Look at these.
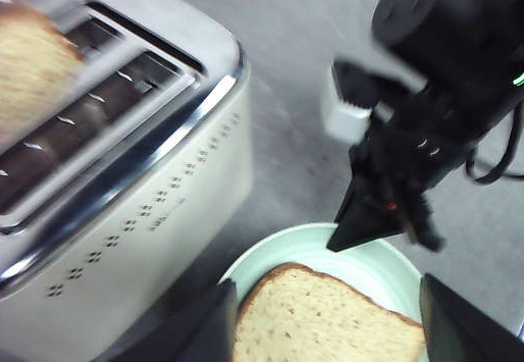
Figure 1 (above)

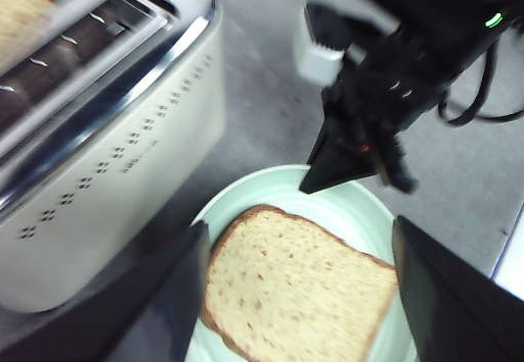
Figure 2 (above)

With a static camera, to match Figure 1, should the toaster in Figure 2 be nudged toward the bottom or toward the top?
toward the bottom
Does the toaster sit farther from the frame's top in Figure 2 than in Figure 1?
no
